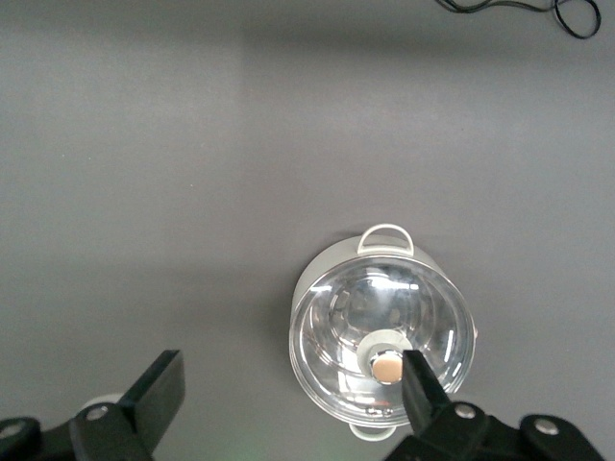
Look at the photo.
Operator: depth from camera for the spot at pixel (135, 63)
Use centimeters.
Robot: I'd say 54.9 centimeters.
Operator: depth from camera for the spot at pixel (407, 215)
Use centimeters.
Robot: I'd say 58.1 centimeters.
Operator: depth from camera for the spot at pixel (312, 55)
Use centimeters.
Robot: I'd say 54.4 centimeters.
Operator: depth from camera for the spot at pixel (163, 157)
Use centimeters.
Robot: I'd say 57.1 centimeters.
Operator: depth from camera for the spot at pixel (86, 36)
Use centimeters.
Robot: I'd say 54.4 centimeters.
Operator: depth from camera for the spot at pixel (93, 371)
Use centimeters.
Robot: I'd say 63.5 centimeters.
